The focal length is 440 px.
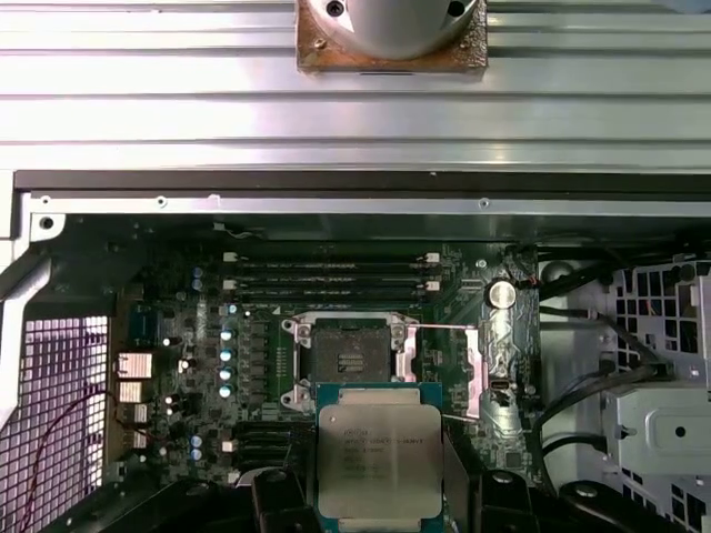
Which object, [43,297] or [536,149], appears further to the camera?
[536,149]

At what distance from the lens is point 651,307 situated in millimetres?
299

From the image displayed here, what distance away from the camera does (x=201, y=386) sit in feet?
1.08

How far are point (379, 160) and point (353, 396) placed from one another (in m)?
0.25

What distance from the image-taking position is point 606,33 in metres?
0.37

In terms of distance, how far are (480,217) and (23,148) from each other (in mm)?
377

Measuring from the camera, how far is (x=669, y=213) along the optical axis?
187 mm

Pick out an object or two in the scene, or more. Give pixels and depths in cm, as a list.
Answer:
- processor chip (380, 468): 15.0 cm

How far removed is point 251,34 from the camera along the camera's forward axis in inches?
14.61

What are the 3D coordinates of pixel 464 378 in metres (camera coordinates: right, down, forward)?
(0.084, 0.080, 0.330)

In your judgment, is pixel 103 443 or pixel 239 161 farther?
pixel 239 161

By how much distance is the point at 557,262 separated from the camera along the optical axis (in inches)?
13.91

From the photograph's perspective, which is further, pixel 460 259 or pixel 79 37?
pixel 79 37

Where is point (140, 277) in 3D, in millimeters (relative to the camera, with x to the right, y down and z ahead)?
(-156, 4, 323)

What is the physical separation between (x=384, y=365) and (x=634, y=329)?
18.3cm

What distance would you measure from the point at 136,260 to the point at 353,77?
0.23 metres

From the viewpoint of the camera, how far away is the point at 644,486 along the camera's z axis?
0.999ft

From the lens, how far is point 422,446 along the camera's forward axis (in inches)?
5.93
